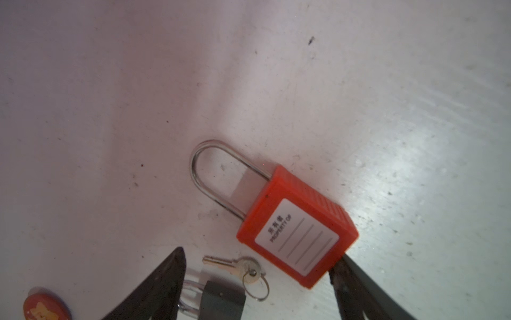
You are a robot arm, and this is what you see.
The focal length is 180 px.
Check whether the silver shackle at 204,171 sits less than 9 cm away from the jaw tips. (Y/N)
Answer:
Y.
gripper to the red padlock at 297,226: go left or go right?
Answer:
Right.
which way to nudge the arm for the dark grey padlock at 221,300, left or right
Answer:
Left.
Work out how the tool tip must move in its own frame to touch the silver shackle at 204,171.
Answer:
3.0 cm left; 3.2 cm up; 3.2 cm forward.
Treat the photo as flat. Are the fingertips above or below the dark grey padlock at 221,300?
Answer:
Above.
